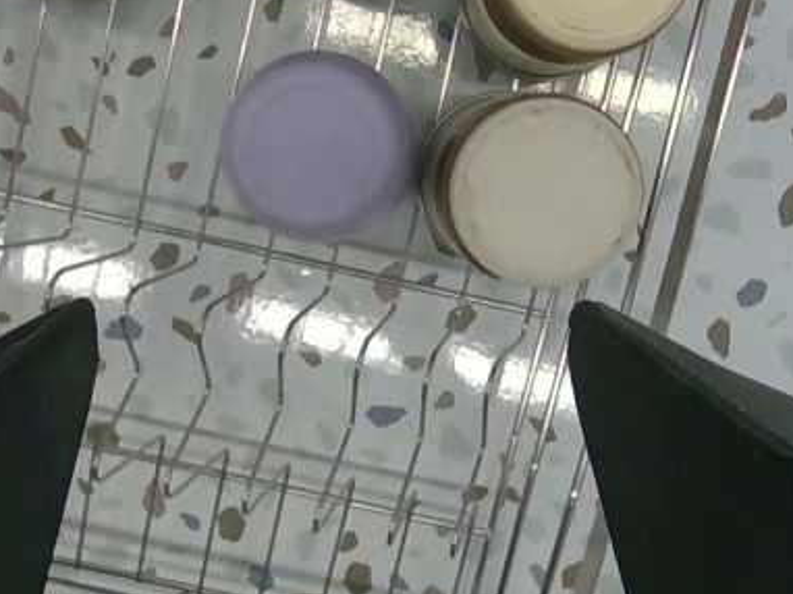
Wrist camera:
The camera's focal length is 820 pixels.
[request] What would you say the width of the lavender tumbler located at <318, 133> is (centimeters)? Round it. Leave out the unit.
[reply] 6
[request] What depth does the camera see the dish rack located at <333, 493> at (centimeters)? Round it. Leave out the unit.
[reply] 41
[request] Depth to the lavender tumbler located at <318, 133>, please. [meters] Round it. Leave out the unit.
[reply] 0.25
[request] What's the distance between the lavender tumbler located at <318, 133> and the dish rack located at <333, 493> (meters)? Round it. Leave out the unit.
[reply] 0.23
